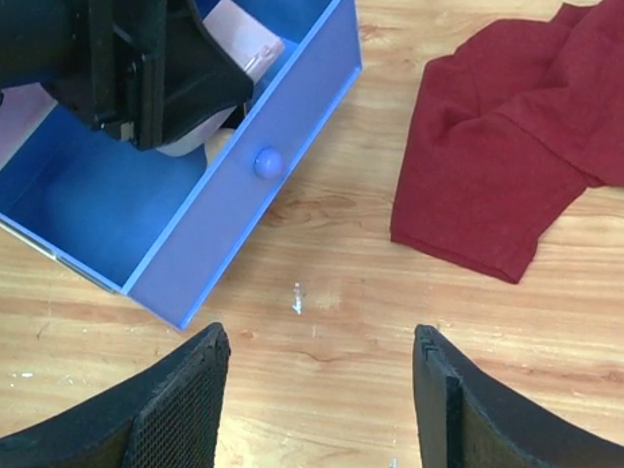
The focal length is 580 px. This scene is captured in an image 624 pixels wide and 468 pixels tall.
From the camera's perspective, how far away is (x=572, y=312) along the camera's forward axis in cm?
40.2

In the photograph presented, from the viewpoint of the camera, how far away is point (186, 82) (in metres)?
0.292

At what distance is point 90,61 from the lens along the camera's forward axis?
24.8cm

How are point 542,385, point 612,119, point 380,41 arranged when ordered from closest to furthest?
point 542,385
point 612,119
point 380,41

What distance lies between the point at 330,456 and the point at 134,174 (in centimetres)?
23.7

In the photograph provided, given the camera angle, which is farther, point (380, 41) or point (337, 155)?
point (380, 41)

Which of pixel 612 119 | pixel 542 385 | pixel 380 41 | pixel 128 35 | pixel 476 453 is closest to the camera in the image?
pixel 476 453

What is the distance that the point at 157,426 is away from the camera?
8.9 cm

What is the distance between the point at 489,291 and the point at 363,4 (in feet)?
0.994

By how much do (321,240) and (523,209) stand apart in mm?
157

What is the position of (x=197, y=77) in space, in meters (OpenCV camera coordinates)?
(-0.056, -0.077, 0.296)

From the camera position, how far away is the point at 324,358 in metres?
0.420

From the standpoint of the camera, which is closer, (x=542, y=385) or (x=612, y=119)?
(x=542, y=385)

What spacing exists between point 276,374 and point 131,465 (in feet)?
1.156

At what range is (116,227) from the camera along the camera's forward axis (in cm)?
39.9

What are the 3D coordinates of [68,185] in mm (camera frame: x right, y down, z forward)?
(-171, -34, 419)

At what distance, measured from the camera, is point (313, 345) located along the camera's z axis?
0.426 meters

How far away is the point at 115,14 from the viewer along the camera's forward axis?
0.817 feet

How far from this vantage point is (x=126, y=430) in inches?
3.15

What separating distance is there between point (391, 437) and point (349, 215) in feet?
0.570

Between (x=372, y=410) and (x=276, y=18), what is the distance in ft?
0.919

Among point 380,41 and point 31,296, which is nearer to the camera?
point 31,296

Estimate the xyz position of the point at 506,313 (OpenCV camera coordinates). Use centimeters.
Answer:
(14.1, 5.8, 41.0)
